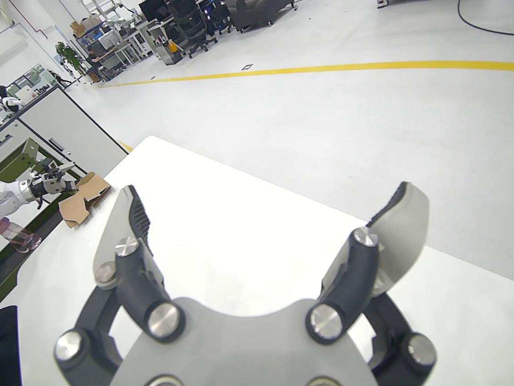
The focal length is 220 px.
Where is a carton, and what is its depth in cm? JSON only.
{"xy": [83, 198], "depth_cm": 60.2}
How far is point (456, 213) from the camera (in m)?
0.757
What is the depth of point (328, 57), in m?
1.842
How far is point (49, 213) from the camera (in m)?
1.126
